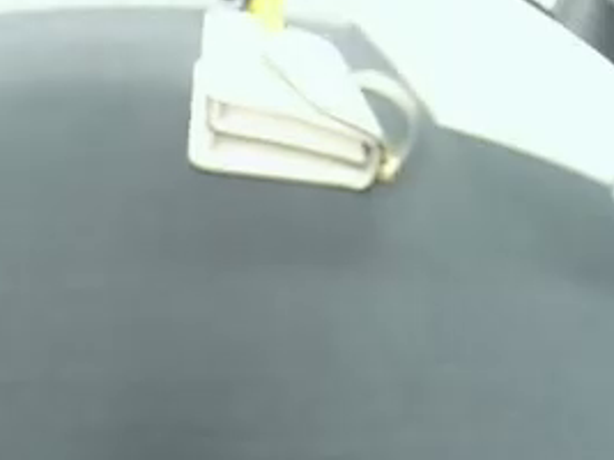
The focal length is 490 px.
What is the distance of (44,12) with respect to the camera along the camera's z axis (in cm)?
58.2

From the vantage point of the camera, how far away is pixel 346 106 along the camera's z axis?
0.372 metres

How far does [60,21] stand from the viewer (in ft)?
1.819

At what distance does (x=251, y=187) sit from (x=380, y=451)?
20.0 centimetres

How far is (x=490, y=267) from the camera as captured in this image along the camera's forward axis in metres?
0.361

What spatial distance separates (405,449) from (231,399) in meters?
0.093

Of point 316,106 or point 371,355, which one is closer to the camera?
point 371,355

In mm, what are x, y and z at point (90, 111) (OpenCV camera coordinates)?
(-174, -108, 382)

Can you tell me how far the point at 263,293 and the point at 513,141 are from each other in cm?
43.2

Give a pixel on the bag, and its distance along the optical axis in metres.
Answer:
(288, 111), 0.331 metres

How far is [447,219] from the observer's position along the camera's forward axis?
389 mm

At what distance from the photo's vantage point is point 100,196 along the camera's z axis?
301 mm

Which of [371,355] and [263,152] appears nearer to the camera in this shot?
[371,355]

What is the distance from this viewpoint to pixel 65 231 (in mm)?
271

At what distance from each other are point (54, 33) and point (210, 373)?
19.81 inches

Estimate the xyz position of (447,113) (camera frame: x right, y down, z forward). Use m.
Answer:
(0.164, -0.136, 0.535)

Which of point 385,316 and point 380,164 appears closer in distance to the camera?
point 385,316

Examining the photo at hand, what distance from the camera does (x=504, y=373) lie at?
28.6cm
